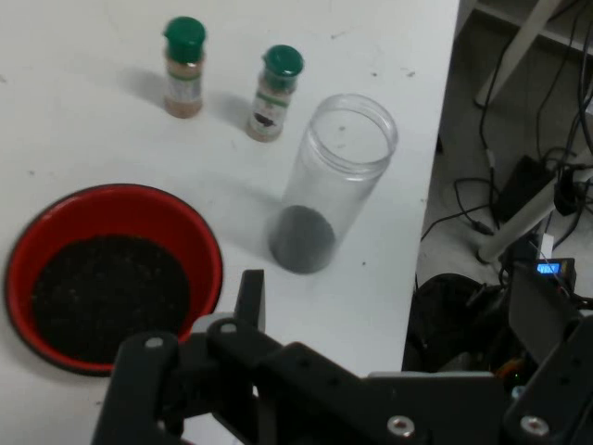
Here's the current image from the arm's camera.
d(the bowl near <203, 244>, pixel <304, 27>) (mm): 345
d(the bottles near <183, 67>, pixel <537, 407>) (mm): 473
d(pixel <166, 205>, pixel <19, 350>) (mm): 153
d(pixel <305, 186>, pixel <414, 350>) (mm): 658
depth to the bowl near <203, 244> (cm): 45
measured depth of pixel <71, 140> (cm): 54
